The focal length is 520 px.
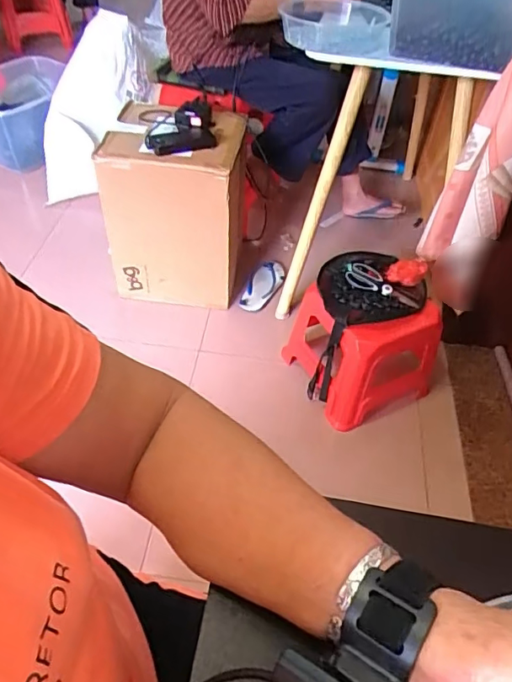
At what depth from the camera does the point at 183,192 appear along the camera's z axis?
1.322 meters

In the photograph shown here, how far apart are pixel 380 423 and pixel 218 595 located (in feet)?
3.364

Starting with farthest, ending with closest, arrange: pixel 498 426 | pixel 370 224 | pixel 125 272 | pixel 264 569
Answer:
pixel 370 224
pixel 125 272
pixel 498 426
pixel 264 569

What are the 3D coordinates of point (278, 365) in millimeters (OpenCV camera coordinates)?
(63, 70, 1461)

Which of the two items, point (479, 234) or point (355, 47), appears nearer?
point (479, 234)

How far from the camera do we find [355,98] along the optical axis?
4.146 feet

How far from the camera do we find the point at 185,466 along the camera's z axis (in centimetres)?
31.5

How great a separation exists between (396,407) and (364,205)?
898mm

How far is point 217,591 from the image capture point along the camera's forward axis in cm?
32.6

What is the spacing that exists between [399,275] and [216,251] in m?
0.514

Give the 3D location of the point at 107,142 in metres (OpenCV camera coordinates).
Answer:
(-0.391, -0.522, 1.358)

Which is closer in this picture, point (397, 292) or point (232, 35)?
point (397, 292)

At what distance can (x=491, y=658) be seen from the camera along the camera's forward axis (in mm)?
215

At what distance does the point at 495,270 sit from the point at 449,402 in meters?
0.397

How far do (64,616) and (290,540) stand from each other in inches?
4.61

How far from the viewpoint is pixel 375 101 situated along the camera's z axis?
216.4 cm

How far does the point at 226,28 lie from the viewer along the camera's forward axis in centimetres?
142.3

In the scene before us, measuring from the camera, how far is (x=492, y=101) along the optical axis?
1.079 m

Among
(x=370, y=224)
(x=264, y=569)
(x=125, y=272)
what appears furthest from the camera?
(x=370, y=224)

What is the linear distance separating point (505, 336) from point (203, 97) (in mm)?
1211

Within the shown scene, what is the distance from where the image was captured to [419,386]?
1.333 m

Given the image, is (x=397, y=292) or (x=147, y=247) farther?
(x=147, y=247)

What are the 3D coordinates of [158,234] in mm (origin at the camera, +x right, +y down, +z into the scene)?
(-273, -299, 1447)
